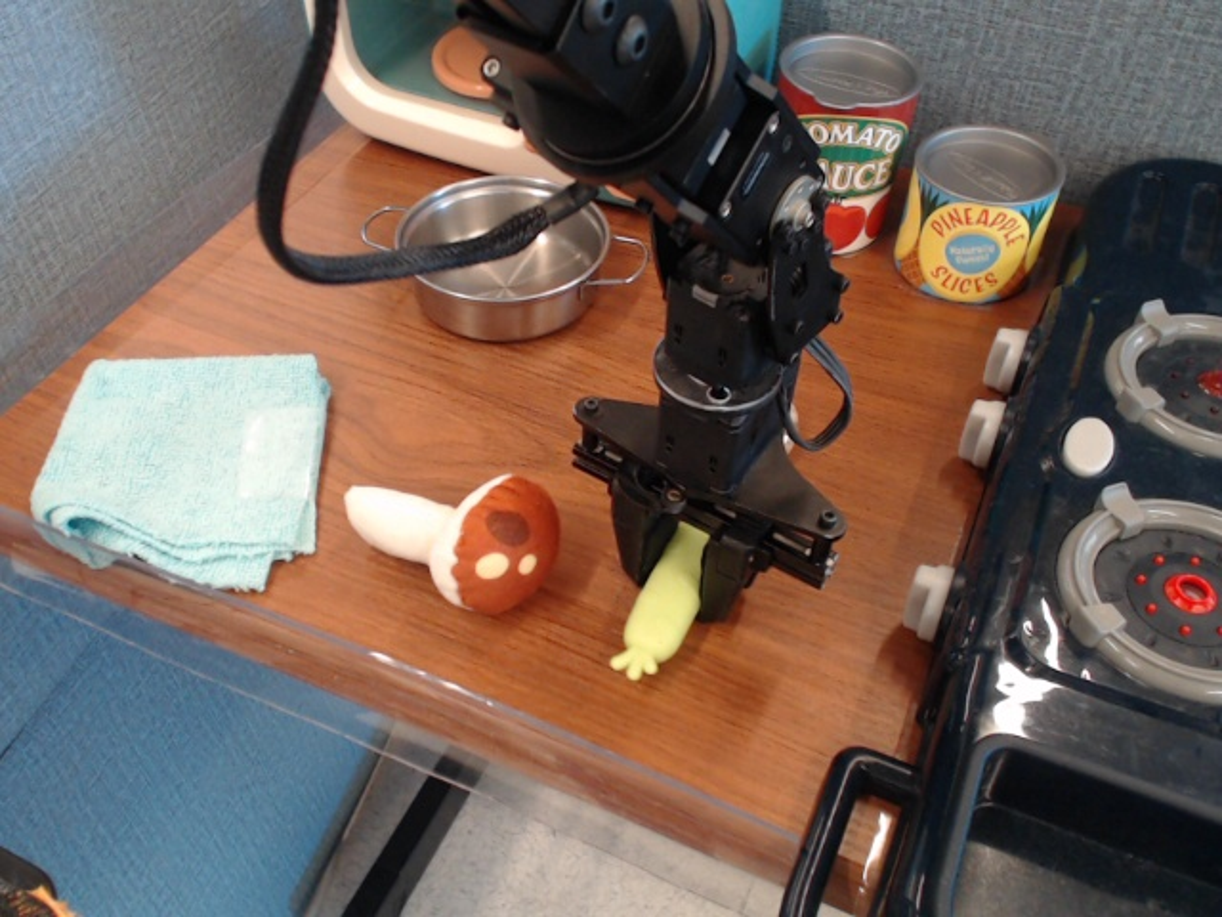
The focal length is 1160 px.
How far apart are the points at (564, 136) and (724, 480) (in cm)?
16.0
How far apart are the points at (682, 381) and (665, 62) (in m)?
0.136
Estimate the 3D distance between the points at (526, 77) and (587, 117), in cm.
1.5
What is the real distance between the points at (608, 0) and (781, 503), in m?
0.207
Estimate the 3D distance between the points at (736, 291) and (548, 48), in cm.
13.2
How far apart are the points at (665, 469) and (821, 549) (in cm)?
5.8
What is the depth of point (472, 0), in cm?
21.6
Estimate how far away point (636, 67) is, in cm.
22.1
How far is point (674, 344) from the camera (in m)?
0.351
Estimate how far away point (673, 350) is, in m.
0.353
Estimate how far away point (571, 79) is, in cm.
21.6
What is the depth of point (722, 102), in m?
0.233
